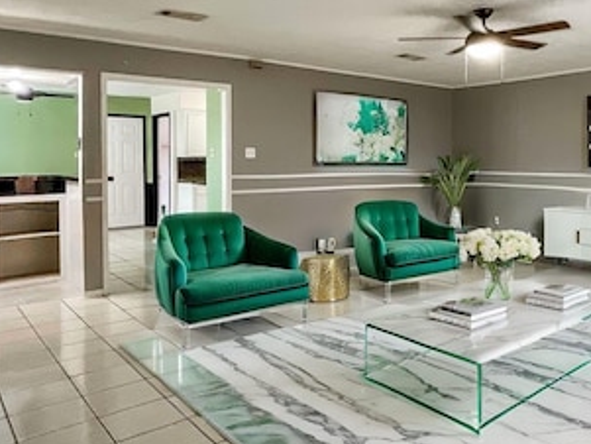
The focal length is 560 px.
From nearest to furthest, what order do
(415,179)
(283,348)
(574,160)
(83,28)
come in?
(283,348) → (83,28) → (574,160) → (415,179)

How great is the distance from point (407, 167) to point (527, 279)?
2536mm

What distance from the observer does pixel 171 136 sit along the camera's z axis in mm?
9360

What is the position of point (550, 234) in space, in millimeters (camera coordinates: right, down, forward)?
(2985, 151, 6114)

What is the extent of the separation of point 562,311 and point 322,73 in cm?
430

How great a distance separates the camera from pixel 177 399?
10.2 ft

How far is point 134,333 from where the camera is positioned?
4382mm

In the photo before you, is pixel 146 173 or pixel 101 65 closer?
pixel 101 65

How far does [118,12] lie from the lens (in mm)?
4428

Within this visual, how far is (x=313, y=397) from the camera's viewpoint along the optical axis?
9.79ft

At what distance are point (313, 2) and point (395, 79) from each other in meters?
3.37

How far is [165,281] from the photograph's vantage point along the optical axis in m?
4.05

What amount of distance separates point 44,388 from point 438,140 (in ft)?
18.8

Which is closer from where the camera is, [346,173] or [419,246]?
[419,246]

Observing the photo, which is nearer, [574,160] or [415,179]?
[574,160]

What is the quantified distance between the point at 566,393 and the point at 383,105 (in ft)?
15.9

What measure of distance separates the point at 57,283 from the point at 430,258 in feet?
12.1

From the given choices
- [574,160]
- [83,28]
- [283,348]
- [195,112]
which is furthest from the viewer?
[195,112]

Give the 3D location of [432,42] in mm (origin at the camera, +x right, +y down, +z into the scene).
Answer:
(1249, -1623, 4861)

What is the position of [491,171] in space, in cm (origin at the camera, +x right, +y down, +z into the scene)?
(267, -68, 722)

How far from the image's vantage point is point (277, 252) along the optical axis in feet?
15.0

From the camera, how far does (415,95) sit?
24.0 feet

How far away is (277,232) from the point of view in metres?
6.41
